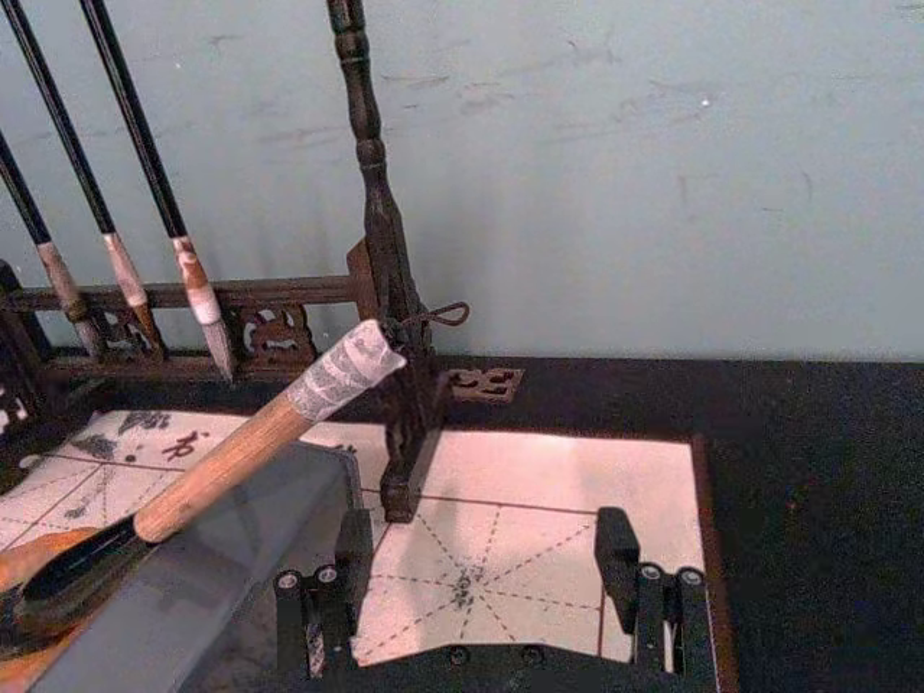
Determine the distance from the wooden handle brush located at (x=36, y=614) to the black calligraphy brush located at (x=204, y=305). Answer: approx. 0.143 metres
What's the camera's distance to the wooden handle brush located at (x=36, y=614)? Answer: approx. 0.189 metres
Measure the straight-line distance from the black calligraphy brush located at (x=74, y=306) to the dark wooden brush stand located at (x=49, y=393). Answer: approx. 0.087 metres
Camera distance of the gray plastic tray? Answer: approx. 0.171 metres
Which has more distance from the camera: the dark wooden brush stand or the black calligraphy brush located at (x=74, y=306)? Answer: the dark wooden brush stand
